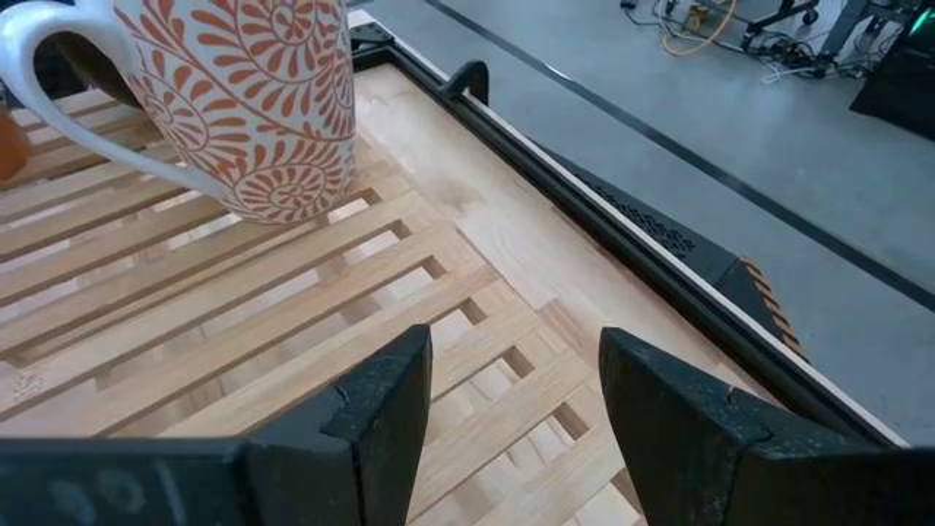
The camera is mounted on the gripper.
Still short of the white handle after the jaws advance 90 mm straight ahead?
no
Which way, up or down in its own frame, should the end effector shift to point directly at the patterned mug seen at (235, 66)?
up
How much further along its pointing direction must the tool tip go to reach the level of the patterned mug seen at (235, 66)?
63 mm
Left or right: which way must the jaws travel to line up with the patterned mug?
left
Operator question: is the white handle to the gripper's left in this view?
yes
